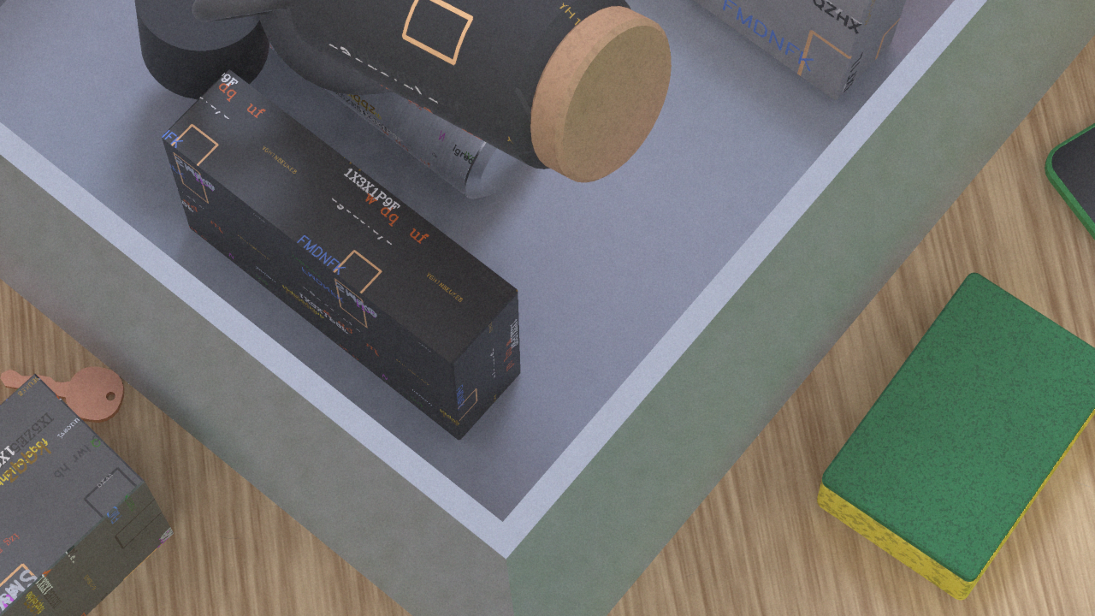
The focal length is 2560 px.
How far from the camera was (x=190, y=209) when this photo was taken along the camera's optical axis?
109.1cm

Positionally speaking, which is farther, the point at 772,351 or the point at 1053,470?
the point at 1053,470

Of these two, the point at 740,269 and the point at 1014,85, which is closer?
the point at 740,269

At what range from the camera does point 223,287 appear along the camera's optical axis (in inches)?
43.58

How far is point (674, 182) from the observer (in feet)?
3.674

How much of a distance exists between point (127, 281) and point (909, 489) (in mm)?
329

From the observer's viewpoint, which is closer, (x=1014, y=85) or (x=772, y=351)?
(x=772, y=351)

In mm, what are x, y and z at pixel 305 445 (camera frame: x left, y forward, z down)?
(87, 922, 49)

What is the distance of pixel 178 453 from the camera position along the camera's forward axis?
108.3 cm

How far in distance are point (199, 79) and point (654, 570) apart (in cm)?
27.9

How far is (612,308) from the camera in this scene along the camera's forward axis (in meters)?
1.099

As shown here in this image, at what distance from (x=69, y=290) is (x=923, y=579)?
0.366 meters

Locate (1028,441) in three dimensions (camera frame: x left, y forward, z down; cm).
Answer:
(-19.5, 103.9, 5.4)

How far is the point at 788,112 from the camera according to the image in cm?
113.1

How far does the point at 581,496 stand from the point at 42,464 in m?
0.251

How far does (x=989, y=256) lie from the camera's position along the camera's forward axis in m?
1.107

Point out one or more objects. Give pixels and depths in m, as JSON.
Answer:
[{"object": "sponge", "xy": [964, 436], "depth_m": 1.040}, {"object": "box", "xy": [346, 254], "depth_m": 1.016}]

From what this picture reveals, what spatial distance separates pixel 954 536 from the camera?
1.025 metres
